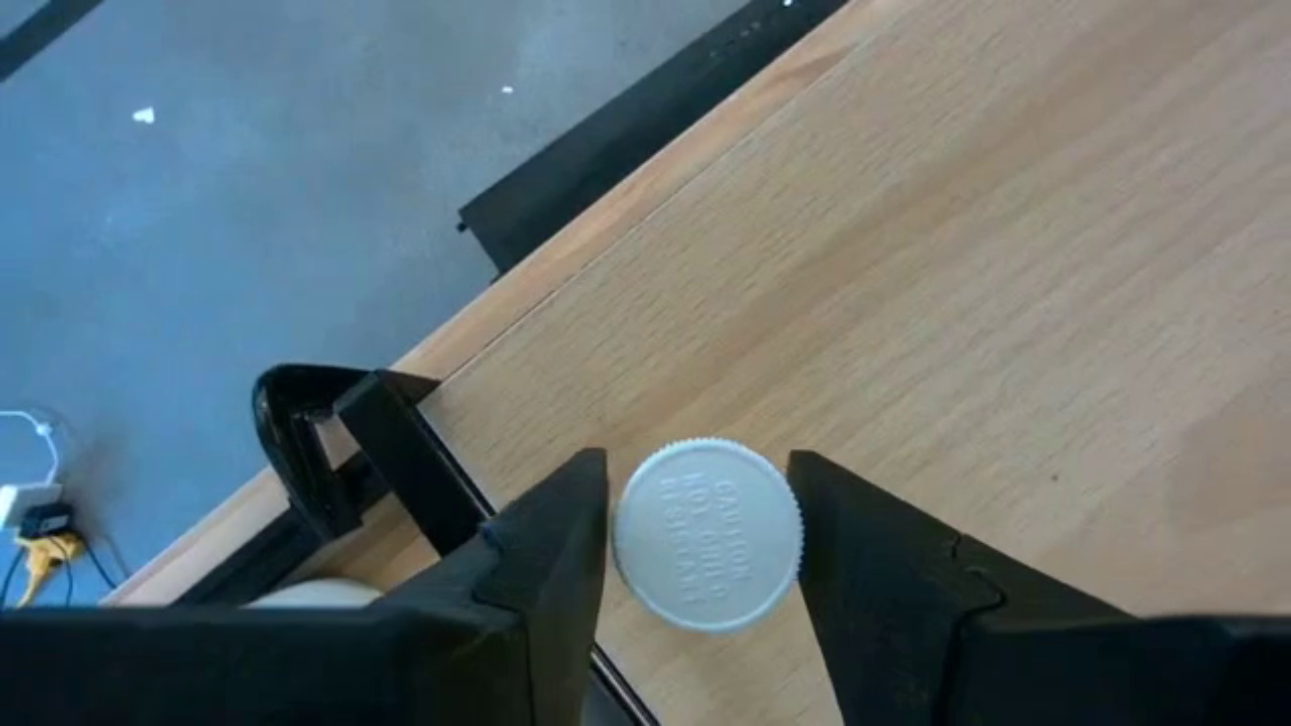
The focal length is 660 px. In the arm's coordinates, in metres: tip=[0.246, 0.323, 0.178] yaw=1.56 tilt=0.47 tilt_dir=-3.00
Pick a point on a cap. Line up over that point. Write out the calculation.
Cap: at (705, 529)
Where the gripper would land: (710, 482)
Offset right in the picture ≈ -0.001 m
Offset up in the picture ≈ -0.005 m
Picture right, in the arm's axes = (cos(yaw), sin(yaw)) = (cos(1.56), sin(1.56)) = (0.011, 1.000)
Picture up, in the arm's axes = (-sin(yaw), cos(yaw)) = (-1.000, 0.011)
Move = offset right · picture right + offset up · picture up = -0.001 · (0.011, 1.000) + (-0.005) · (-1.000, 0.011) = (0.005, -0.001) m
Goal = tip + move = (0.246, 0.323) + (0.005, -0.001) = (0.251, 0.322) m
Length of the move = √(0.005² + (-0.001)²) = 0.005 m
Lined up already (within 0.02 m)? 0.005 < 0.02, so yes
